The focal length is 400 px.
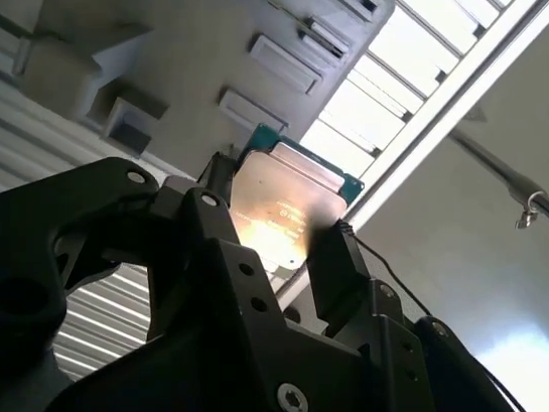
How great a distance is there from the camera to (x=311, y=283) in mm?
146

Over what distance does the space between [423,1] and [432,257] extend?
1.311 metres

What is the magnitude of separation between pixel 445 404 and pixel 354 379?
0.106 feet

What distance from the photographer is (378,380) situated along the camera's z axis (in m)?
0.079

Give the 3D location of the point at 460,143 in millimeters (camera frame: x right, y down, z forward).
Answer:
(303, -101, 654)

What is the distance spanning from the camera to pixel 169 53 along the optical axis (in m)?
0.308

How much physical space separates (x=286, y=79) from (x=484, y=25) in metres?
0.158

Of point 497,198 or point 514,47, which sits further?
point 497,198

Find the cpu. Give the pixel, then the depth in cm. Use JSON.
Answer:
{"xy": [288, 202], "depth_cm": 14.2}

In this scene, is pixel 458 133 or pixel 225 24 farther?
pixel 458 133

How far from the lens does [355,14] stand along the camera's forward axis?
0.970 feet

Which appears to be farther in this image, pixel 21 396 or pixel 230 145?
pixel 230 145

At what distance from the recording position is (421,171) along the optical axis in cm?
130.6

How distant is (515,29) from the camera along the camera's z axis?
1.026 ft

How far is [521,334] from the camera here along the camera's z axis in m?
1.674

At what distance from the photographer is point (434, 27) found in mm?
312

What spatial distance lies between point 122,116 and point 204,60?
78 millimetres

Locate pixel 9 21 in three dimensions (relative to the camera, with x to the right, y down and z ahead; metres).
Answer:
(-0.200, -0.140, 0.299)
